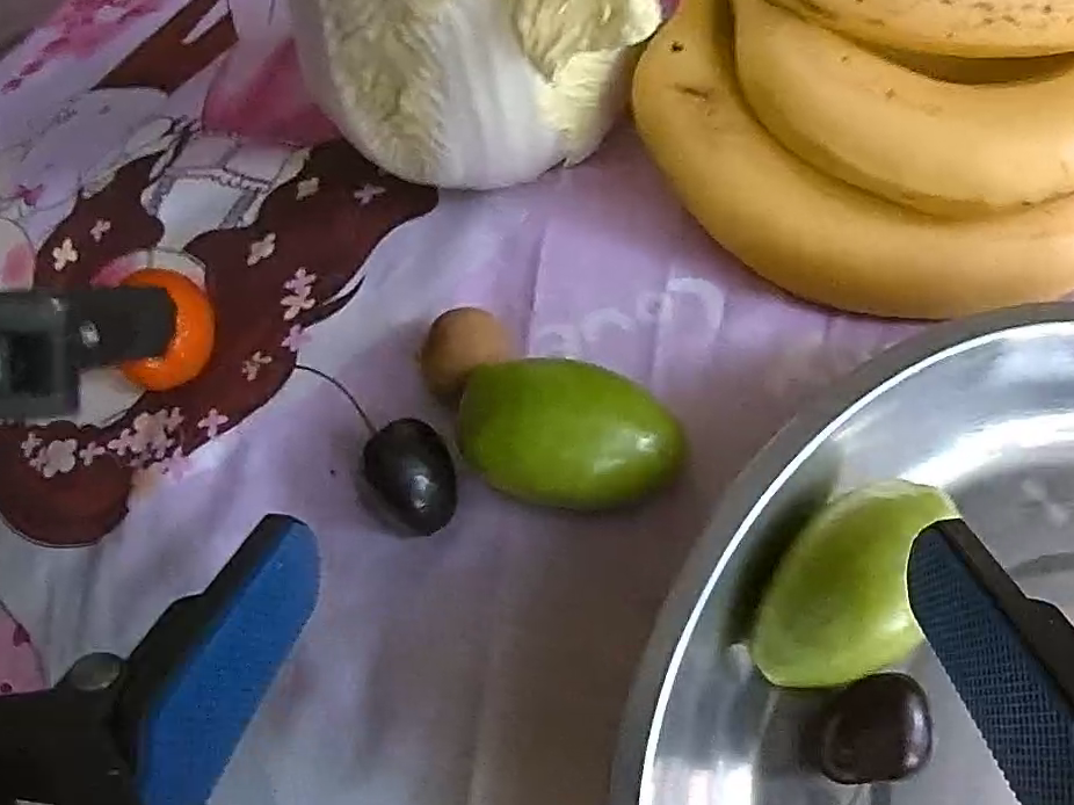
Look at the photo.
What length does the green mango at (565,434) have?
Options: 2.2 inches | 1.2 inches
2.2 inches

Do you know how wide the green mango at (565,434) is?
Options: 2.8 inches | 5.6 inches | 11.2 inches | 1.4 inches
1.4 inches

